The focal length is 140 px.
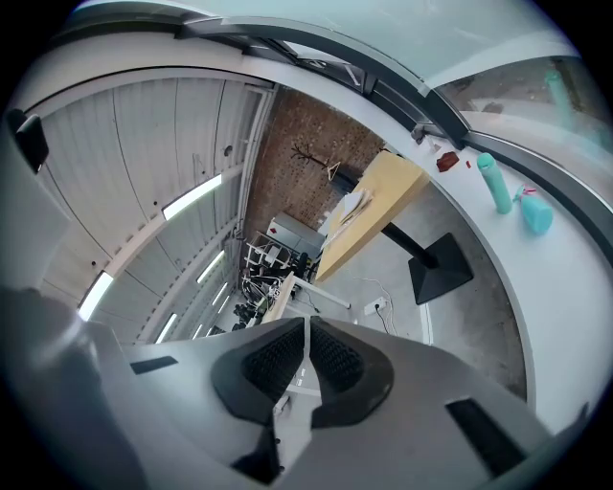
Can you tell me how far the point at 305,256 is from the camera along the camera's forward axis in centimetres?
332.1

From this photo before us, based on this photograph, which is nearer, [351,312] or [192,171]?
[351,312]

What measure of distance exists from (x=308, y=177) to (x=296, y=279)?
8.124ft

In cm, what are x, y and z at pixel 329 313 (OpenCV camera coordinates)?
(29.4, 87.6, 181.8)

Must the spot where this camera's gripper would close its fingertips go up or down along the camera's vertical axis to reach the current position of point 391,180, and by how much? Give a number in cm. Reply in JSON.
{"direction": "up", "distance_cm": 29.4}

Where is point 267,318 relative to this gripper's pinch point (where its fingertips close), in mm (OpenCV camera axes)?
(-391, 648, 1222)

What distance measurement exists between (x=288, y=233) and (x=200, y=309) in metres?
4.82

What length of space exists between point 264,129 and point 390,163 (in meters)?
3.15

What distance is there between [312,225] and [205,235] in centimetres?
291.3

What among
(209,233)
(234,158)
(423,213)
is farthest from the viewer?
(209,233)

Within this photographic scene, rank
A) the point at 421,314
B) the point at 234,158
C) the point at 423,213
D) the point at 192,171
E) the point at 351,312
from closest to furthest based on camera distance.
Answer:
the point at 421,314, the point at 423,213, the point at 351,312, the point at 192,171, the point at 234,158

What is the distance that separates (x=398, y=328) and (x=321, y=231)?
10.914ft

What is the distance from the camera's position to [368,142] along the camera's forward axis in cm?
217.3

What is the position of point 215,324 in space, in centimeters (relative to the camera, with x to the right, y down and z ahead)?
(-374.3, 311.9, 485.3)

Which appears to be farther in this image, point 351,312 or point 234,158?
point 234,158

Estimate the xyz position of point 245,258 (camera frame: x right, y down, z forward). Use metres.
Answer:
(-2.236, 0.403, 4.962)

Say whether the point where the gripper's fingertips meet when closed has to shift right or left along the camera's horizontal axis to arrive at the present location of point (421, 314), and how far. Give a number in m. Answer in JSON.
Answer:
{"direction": "right", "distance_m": 0.731}

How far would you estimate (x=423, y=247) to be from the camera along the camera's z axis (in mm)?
974

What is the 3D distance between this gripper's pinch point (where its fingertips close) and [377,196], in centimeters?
53.1

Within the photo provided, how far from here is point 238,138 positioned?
2408 mm

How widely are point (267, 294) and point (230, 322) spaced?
16.904ft

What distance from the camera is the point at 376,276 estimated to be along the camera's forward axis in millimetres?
1375

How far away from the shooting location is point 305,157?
2.51 meters

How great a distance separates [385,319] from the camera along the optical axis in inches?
38.70

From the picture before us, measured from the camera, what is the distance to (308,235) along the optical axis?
3.78 meters

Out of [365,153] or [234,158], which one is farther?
[234,158]

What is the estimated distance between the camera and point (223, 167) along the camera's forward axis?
2.59m
